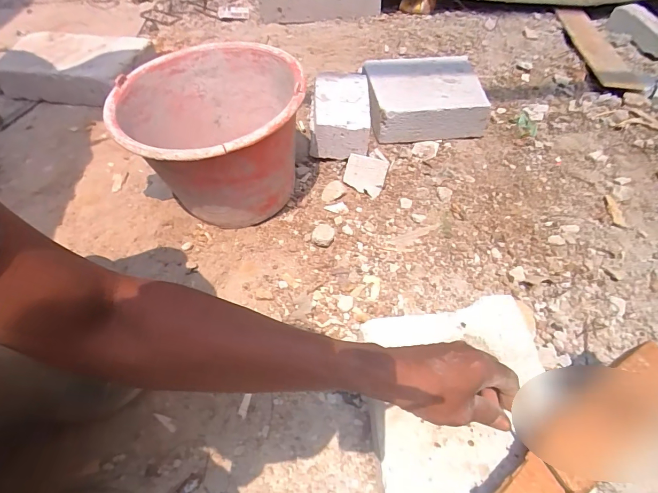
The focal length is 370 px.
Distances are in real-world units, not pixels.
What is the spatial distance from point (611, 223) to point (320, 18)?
93.3 cm

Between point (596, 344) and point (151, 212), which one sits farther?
point (151, 212)

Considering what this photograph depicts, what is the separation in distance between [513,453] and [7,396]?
54.9 cm

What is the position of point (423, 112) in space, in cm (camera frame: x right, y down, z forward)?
(17.8, -25.2, 69.9)

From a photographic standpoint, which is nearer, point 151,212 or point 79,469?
point 79,469

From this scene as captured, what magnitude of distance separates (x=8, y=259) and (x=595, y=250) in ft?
2.331

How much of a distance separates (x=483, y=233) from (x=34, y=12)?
4.997ft

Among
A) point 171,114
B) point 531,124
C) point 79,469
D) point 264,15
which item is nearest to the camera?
point 79,469

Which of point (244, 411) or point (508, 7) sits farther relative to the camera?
point (508, 7)

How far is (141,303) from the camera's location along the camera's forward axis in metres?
0.286

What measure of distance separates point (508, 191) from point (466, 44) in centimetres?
48.5

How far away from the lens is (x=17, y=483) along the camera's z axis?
1.298 ft

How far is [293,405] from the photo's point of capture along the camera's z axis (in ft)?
1.560

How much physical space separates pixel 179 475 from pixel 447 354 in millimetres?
341

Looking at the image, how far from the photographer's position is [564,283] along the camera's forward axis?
0.559m

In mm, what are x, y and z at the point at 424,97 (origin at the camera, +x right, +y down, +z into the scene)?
(183, -287, 717)

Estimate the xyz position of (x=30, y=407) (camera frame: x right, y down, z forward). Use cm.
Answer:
(-34.0, 18.3, 42.5)

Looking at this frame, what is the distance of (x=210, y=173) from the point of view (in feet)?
1.648

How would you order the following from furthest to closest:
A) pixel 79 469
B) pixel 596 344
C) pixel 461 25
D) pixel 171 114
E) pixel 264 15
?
pixel 264 15, pixel 461 25, pixel 171 114, pixel 596 344, pixel 79 469

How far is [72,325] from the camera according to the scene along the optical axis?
0.253 metres

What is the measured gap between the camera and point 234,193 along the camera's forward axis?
54.4 centimetres

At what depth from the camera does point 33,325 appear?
235mm

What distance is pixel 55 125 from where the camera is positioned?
2.642 ft
